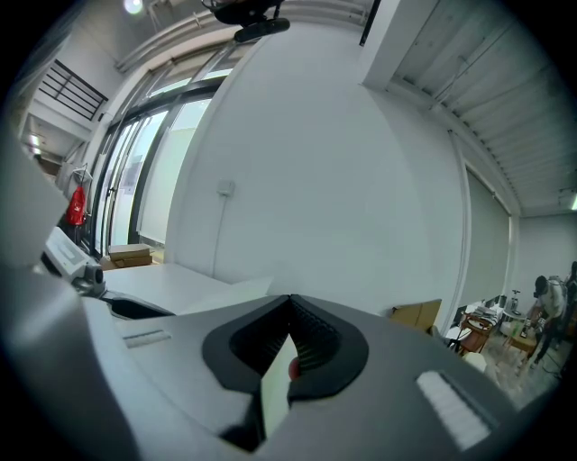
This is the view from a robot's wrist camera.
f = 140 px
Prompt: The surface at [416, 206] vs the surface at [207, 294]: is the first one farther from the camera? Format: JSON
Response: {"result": true}

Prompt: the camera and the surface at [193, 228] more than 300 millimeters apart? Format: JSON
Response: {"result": true}

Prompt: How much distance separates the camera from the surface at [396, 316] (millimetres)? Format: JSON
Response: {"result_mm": 627}

